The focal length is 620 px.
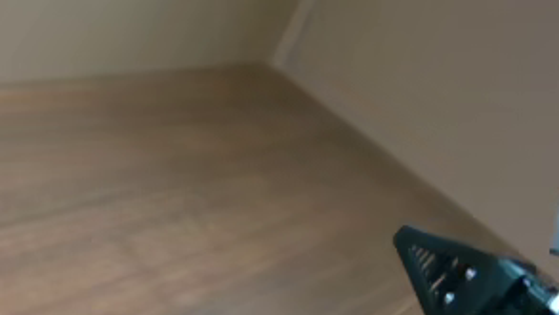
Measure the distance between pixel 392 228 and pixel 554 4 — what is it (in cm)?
38.3

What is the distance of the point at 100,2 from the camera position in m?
0.78

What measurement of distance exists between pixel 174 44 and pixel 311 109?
0.859ft

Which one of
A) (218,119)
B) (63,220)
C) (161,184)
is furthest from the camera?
(218,119)

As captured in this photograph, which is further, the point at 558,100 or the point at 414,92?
the point at 414,92

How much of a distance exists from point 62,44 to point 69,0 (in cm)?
6.4

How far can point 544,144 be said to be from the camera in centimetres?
92.9

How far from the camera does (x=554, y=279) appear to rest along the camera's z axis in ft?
3.07

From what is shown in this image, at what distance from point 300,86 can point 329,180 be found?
285mm

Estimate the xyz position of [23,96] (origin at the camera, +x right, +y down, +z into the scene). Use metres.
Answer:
(-0.316, -0.076, 0.737)

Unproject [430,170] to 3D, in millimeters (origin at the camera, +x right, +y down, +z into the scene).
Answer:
(242, 22, 1041)

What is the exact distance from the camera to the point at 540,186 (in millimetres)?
939

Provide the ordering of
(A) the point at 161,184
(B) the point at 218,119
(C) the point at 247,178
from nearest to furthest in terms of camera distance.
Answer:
(A) the point at 161,184 → (C) the point at 247,178 → (B) the point at 218,119

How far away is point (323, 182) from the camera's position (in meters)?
0.88

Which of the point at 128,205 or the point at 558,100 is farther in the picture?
the point at 558,100

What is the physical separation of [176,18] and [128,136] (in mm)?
235

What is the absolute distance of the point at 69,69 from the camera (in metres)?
0.82

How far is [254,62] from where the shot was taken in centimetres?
112.5

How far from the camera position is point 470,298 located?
40.8cm

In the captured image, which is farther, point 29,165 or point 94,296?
point 29,165

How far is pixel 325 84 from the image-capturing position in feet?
3.75

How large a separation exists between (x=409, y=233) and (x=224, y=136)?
17.76 inches

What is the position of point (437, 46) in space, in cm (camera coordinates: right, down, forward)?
(24.6, -17.4, 100.8)
